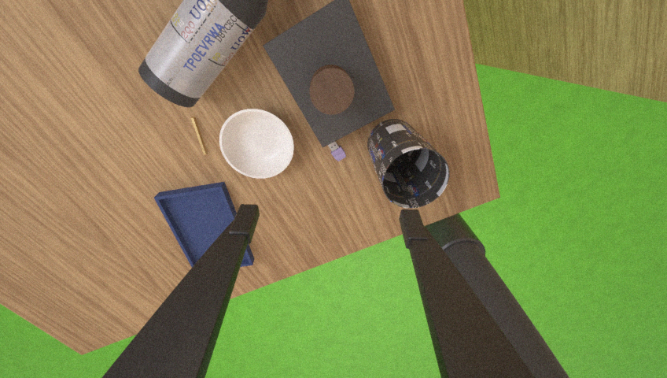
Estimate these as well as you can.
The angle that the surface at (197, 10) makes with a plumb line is 71 deg.
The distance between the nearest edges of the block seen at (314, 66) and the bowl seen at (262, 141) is 3 cm.
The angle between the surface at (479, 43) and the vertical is 0 deg.
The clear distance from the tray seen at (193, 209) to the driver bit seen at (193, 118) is 5 cm.
